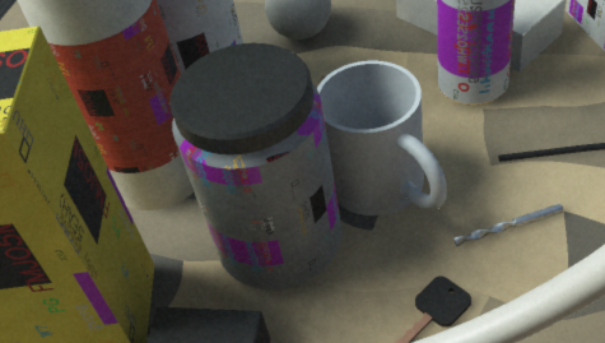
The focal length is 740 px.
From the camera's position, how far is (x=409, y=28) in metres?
0.63

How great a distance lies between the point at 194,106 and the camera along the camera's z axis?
15.39 inches

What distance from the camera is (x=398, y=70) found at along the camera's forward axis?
48.0 centimetres

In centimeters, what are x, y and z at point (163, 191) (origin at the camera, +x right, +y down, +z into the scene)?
(-9.8, 1.4, 52.1)

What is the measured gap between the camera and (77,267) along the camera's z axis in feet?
1.23

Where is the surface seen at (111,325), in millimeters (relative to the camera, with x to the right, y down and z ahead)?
(-106, 86, 415)

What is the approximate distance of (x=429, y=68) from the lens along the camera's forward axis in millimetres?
595

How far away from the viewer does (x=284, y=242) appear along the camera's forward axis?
0.43m

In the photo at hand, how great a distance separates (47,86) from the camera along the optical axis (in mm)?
355

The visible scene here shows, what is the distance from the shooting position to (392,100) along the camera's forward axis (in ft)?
1.65

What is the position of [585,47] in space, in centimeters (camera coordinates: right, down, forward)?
(22.4, -9.8, 58.6)

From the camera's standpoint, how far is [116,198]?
436mm
